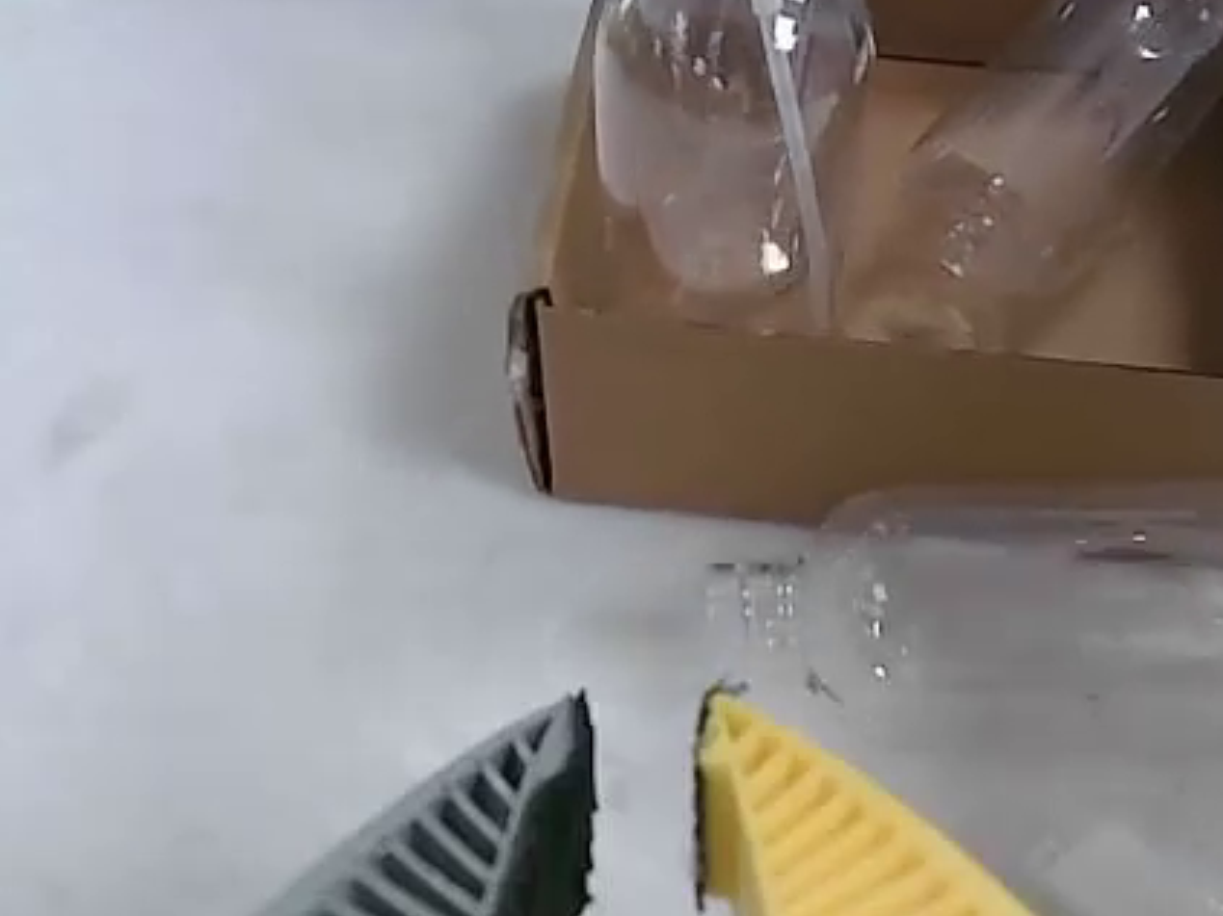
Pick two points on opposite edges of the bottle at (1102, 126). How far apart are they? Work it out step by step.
True size: about 5.0 cm
Edges: (1009, 46), (1154, 170)
Apparent size = sqrt((1154 - 1009)^2 + (170 - 46)^2) = 191 px
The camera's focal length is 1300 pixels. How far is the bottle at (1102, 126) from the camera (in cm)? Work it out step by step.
Depth = focal length * true size / apparent size = 1300 * 5.0 / 191 = 34.0 cm
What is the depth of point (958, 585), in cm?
25.2
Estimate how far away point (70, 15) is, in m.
0.399
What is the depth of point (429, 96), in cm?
37.1
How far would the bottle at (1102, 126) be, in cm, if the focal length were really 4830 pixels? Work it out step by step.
Depth = focal length * true size / apparent size = 4830 * 5.0 / 191 = 126.4 cm
